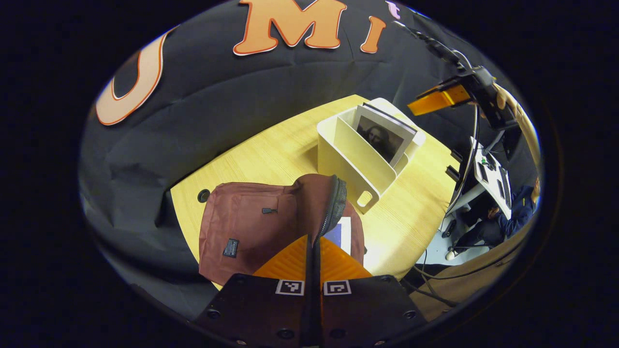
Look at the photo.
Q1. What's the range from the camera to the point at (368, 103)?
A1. 17.3 inches, roughly.

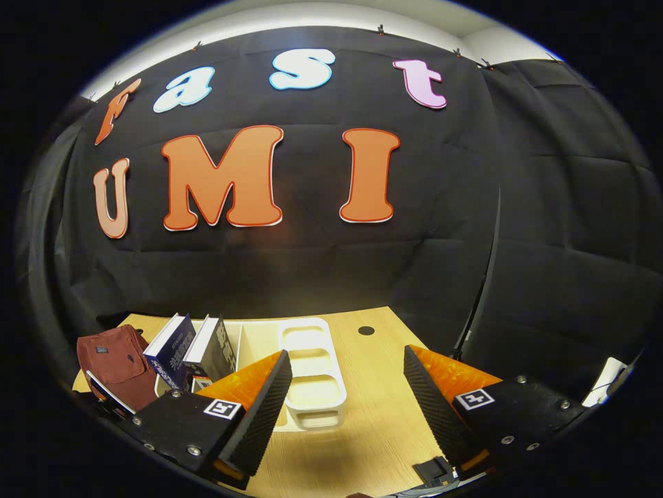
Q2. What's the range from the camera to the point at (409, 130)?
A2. 21.7 inches, roughly.

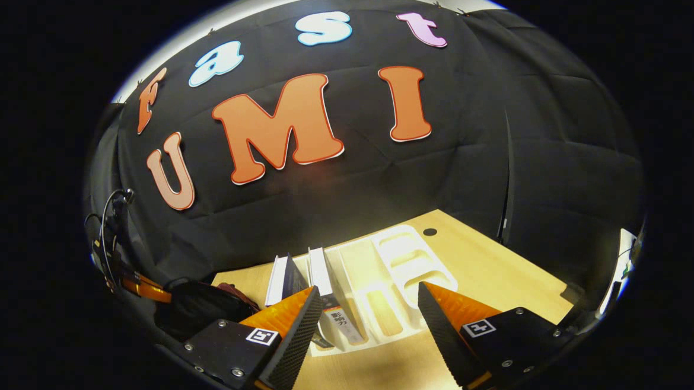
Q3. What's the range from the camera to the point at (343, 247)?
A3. 17.0 inches, roughly.

